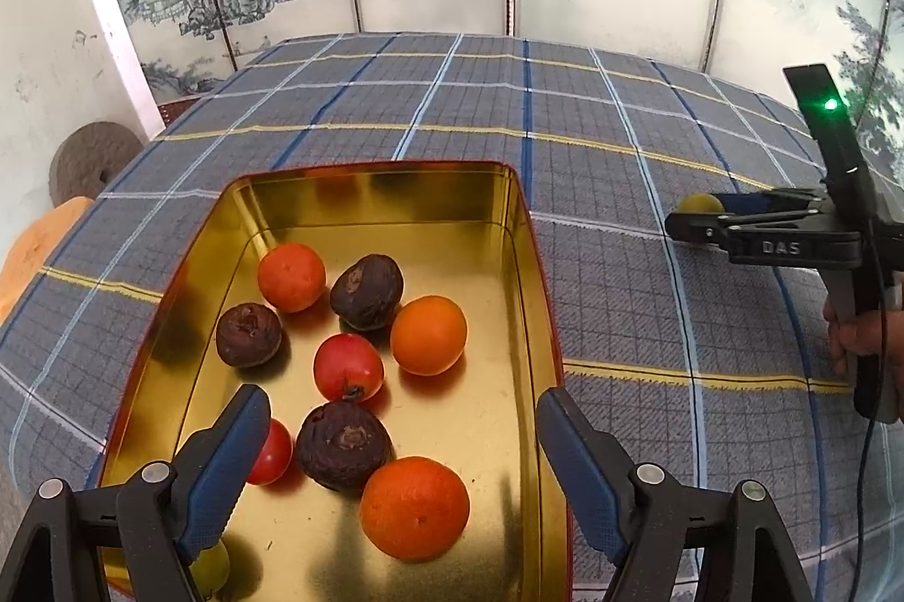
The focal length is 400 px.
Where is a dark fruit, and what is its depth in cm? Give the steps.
Pixel: (368, 290)
Edge pixels: (344, 321), (396, 264)
Span in pixels = √((396 - 344)² + (321 - 264)²) = 77 px
Real span ≈ 3.9 cm
Distance = focal length · real span / span in pixels = 400 · 3.9 / 77 = 20.3 cm
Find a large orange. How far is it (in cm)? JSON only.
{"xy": [415, 500], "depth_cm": 12.2}
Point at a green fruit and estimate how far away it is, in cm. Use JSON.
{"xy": [699, 202], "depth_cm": 21.4}
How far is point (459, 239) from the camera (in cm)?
24.7
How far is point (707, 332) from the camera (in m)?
0.186
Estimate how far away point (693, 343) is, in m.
0.183
